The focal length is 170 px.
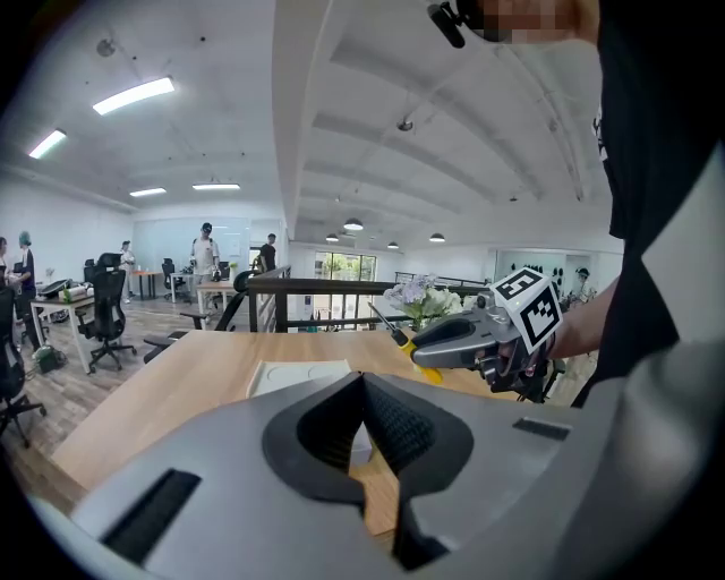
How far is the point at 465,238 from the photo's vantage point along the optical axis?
571.6 centimetres

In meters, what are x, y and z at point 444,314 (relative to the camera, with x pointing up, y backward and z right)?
(-0.079, -0.515, 0.260)

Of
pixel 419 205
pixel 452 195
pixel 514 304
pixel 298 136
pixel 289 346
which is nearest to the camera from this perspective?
pixel 514 304

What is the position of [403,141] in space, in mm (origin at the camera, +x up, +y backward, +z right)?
(3000, -2759, 818)

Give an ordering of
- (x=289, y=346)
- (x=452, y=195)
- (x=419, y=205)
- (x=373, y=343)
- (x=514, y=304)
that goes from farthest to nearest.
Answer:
(x=419, y=205) → (x=452, y=195) → (x=373, y=343) → (x=289, y=346) → (x=514, y=304)

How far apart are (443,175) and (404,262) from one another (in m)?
3.586

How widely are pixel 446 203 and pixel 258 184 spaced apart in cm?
568.0

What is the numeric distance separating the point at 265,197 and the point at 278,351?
5268 millimetres

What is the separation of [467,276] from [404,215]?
3.413 meters

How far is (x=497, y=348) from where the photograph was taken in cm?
17.6

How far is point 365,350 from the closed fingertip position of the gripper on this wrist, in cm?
63.7

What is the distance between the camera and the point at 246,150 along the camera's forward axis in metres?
2.803

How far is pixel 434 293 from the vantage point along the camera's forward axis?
0.535m

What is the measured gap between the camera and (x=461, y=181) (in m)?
3.651

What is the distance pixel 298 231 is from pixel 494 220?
714.4 centimetres

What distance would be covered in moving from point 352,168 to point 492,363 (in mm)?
4749

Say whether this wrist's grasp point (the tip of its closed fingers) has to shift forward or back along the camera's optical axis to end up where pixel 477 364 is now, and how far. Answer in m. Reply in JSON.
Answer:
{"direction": "forward", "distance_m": 0.079}

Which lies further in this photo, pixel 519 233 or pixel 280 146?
pixel 519 233

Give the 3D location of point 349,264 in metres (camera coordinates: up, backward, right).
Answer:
(0.951, -6.348, -0.513)

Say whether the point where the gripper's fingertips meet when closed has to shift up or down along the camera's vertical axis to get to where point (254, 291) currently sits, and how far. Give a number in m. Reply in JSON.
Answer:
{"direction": "up", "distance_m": 0.044}

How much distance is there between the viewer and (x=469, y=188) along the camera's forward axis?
12.951 ft

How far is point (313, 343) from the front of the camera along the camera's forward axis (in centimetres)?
72.8

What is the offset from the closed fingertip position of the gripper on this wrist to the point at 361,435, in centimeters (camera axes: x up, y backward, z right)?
(-23.0, -16.4, -1.0)

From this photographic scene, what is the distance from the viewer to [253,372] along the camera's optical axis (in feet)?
1.516

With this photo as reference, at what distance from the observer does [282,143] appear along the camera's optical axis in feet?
3.772

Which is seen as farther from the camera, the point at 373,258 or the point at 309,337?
the point at 373,258

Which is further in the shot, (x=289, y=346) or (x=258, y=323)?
(x=258, y=323)
